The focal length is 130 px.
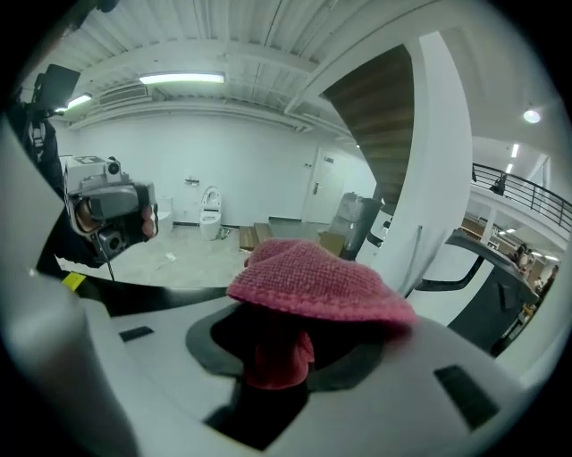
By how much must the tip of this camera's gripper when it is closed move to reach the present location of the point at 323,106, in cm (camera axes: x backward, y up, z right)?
(-157.8, 196.7, 63.2)

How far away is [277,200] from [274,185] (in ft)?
1.254

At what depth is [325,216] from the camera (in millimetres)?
3947

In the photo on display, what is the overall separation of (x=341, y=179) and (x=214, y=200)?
11.129ft

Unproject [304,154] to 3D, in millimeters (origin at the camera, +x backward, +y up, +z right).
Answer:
(-3074, 1768, 483)

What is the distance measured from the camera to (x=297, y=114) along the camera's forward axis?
6.812 ft

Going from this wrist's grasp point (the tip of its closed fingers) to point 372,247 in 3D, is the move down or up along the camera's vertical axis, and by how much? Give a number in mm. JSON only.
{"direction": "down", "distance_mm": 200}

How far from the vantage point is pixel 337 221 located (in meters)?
2.225

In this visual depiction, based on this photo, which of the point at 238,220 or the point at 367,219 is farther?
the point at 238,220

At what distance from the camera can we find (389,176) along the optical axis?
6.412ft

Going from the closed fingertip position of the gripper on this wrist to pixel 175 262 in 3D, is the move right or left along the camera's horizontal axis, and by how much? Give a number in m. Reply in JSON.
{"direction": "left", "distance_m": 1.652}

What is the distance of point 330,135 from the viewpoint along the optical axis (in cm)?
304.7

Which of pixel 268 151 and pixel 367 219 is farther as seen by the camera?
pixel 268 151

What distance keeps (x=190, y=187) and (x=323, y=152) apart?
3.319 m

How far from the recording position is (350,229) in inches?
76.86

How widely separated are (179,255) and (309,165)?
3.395 metres

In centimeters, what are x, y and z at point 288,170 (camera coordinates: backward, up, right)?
(-311.3, 134.5, 8.5)

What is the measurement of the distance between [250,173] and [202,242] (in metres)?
1.780

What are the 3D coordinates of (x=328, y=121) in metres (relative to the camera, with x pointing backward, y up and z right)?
(-2.161, 2.033, 0.847)

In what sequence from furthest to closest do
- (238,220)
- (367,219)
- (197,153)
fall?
(238,220) > (197,153) > (367,219)

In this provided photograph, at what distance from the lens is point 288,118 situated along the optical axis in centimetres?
222.6

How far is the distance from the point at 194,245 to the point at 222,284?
1.141 metres

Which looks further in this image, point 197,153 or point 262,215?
point 262,215

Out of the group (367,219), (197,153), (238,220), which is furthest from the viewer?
(238,220)

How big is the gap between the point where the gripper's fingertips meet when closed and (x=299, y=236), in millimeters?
2802

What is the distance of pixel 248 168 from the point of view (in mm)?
2801

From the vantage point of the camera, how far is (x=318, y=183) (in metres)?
3.481
